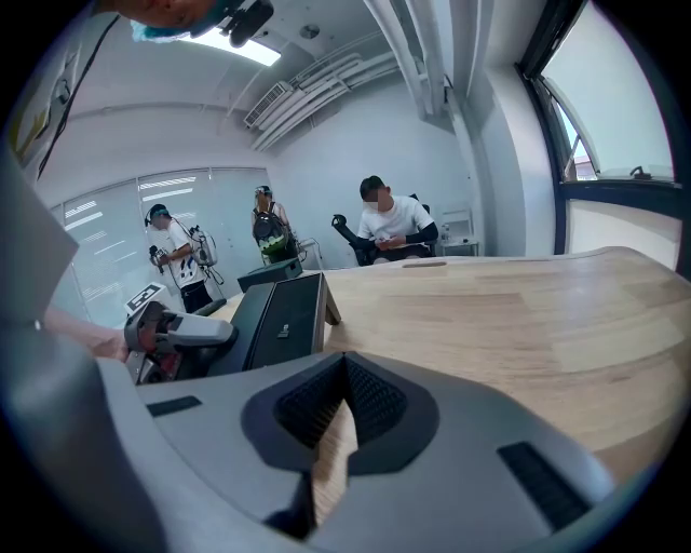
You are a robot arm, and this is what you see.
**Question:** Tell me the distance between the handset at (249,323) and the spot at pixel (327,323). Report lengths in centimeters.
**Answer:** around 13.3 centimeters

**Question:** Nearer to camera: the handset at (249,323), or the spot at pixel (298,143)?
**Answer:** the handset at (249,323)

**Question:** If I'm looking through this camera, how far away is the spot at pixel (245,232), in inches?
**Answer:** around 96.9 inches

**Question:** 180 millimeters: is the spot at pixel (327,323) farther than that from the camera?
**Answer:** yes

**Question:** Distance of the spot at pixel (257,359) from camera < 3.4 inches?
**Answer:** no

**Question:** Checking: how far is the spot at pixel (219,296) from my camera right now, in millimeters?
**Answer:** around 2112 millimeters

